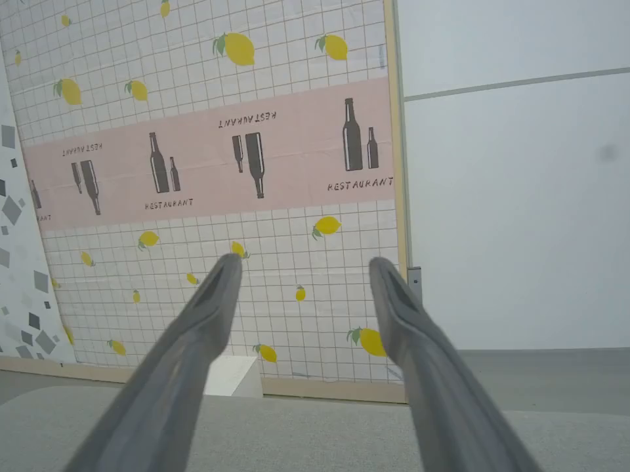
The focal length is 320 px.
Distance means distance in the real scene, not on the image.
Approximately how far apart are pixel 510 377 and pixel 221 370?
2.903ft

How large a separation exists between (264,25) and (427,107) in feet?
1.699

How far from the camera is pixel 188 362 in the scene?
73 millimetres

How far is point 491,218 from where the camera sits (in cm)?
99.6

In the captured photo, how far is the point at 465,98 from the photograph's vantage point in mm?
949

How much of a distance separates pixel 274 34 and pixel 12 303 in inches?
57.42

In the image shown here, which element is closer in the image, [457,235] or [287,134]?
[287,134]

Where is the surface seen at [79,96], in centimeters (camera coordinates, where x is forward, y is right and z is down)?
(97.9, -76.4, -45.4)

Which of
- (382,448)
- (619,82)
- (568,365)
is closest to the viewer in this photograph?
(382,448)

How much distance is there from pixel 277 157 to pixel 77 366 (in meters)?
1.177

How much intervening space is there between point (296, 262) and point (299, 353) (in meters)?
0.291

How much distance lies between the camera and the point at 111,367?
1.179 meters

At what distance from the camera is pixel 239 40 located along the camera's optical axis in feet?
2.807

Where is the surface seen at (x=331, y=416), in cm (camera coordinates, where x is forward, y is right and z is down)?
(45.7, 2.4, 25.6)

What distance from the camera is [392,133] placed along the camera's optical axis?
2.731ft

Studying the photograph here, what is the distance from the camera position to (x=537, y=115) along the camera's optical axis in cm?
92.4

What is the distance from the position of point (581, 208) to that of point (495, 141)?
0.305 m

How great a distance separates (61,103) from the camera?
3.269ft

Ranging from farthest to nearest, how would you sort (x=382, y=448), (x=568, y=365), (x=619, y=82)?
(x=568, y=365) → (x=619, y=82) → (x=382, y=448)

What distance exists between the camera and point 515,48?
0.902 metres

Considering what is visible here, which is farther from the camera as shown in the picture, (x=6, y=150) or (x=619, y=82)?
(x=6, y=150)

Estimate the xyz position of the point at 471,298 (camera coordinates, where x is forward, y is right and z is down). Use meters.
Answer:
(1.051, 0.494, 0.199)
